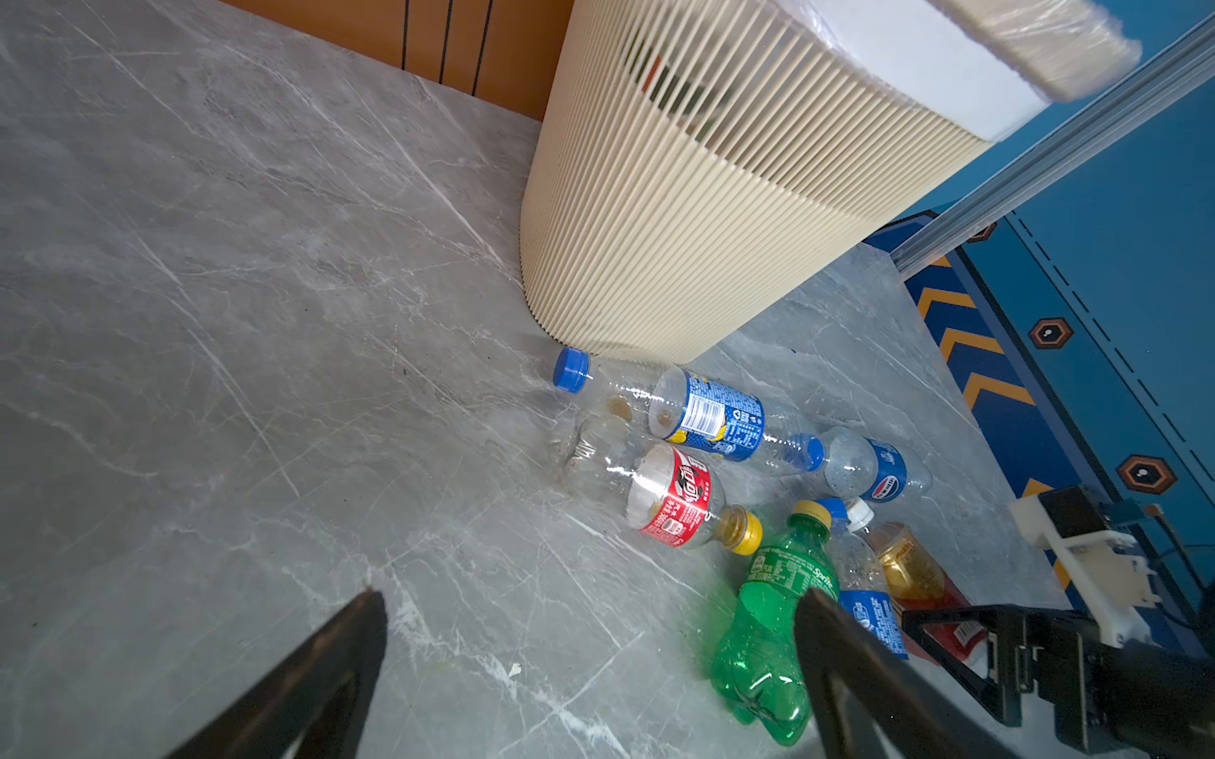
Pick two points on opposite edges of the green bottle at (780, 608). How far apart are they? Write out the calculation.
Physical size ≈ 15.8 cm
Endpoints: (756, 716), (804, 501)
Size in the image = √((804 - 756)² + (716 - 501)²) = 220 px
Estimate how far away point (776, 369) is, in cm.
48.2
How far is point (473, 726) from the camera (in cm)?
23.2
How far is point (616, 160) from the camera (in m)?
0.238
